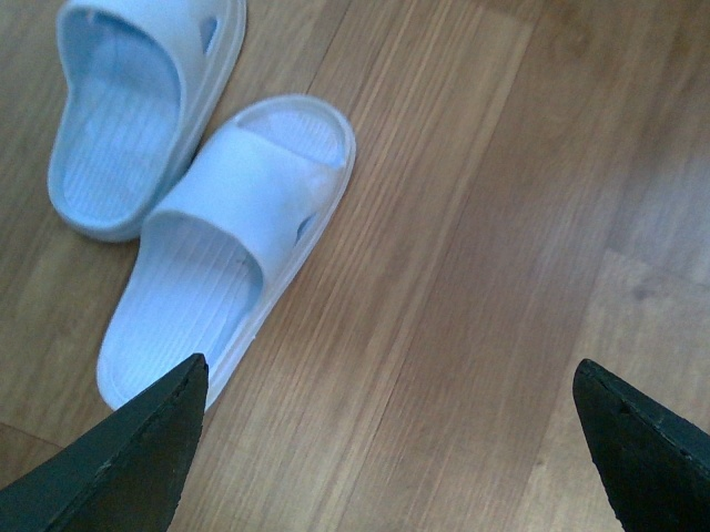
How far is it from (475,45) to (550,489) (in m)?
0.321

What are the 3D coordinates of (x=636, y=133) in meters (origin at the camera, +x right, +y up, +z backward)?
(0.212, 0.104, -0.330)

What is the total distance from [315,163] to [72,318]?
0.190 m

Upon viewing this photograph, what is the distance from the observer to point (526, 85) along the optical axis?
33.1 cm

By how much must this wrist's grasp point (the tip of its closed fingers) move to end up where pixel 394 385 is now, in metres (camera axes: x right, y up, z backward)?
(0.018, -0.053, -0.194)

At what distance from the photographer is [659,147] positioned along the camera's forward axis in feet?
1.080

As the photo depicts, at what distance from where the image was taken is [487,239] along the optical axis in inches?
12.30

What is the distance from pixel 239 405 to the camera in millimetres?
286

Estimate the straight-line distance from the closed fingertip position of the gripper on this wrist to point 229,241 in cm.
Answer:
19.6

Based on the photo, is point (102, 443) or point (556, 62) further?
point (556, 62)

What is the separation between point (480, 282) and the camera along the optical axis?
0.307 meters

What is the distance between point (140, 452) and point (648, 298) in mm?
340

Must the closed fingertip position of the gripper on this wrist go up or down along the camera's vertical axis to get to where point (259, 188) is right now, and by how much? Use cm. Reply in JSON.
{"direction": "up", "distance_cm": 7.2}

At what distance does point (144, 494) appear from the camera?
0.244ft

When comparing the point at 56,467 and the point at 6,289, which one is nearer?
the point at 56,467

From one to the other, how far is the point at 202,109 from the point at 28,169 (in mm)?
129

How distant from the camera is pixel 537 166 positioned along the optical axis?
0.322 m

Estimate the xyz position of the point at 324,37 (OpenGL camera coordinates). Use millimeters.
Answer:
(-23, 176, -329)

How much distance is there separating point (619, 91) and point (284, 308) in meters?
0.300

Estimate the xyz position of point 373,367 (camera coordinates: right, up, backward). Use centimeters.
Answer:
(1.2, -6.4, -29.5)

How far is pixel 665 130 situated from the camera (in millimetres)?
332

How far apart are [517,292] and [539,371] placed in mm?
56

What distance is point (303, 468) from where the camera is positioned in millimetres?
283

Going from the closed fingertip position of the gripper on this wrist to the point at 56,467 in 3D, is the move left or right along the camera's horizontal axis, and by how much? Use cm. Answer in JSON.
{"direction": "left", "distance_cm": 5.2}

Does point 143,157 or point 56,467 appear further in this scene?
point 143,157
